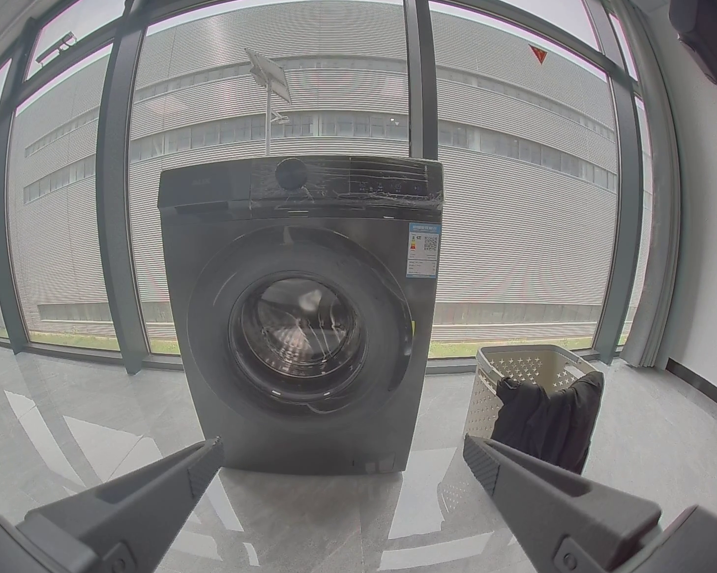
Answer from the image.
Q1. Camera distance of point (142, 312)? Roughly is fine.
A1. 110 cm.

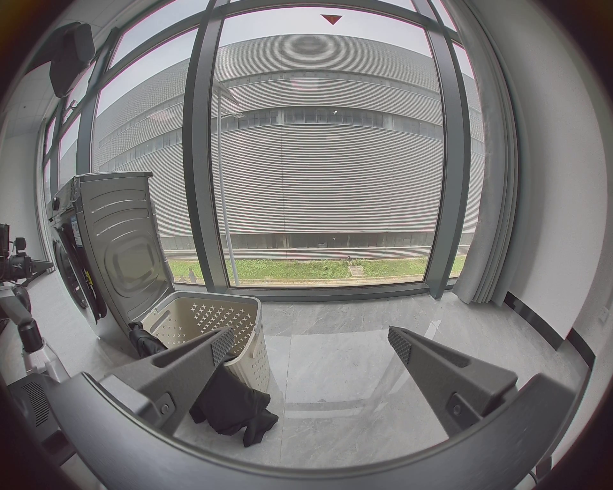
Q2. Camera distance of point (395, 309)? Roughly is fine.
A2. 91 cm.

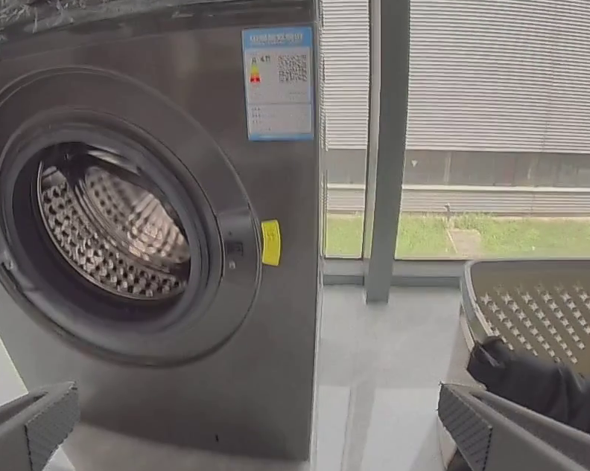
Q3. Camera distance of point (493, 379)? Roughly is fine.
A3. 44 cm.

